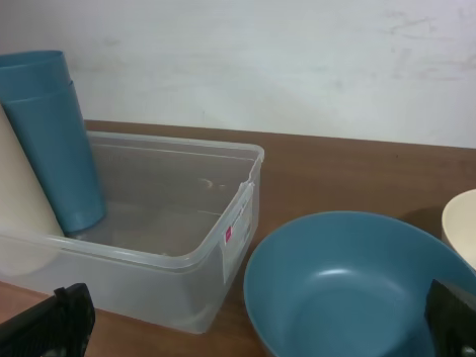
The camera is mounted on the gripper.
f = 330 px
Q: Hooking the blue cup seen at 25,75 and towing it leftward across the picture would take it which way, away from the centre or toward the centre?
A: Away from the centre.
Q: To keep the blue bowl seen at 345,267 in view, which half of the photo should you cover, the left or right?
A: Left.
